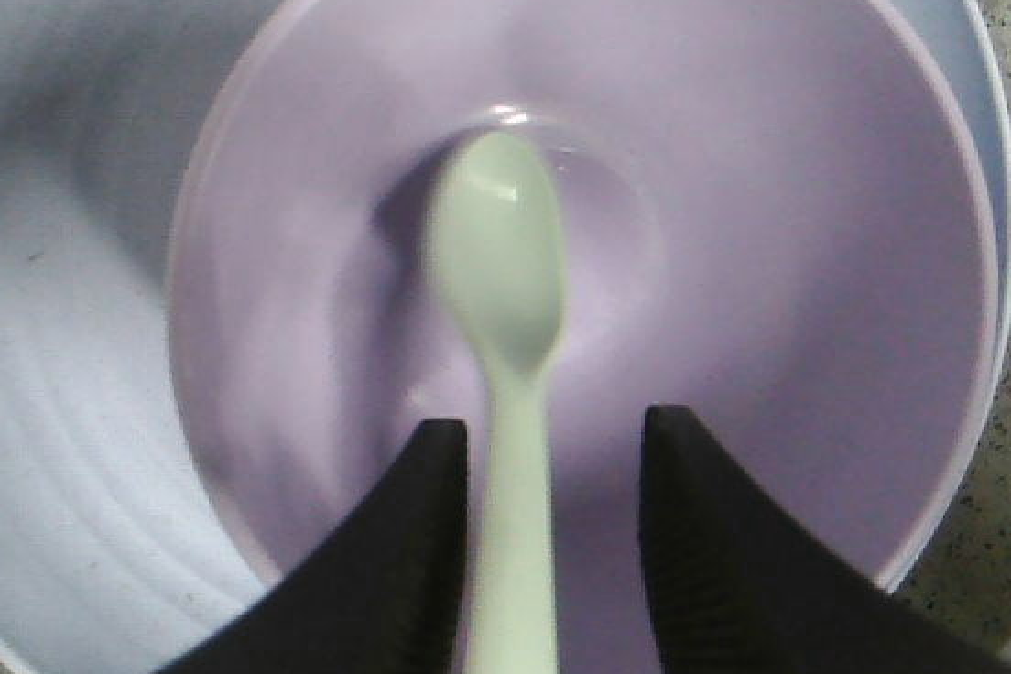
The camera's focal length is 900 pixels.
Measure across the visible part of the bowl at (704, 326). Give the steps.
Real size ≈ 12.3 cm
Edges: (211, 110), (972, 444)
Size in the image = √((972 - 211)² + (444 - 110)²) = 831 px
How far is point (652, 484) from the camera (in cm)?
10.8
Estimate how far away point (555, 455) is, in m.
0.178
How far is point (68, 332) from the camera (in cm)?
16.8
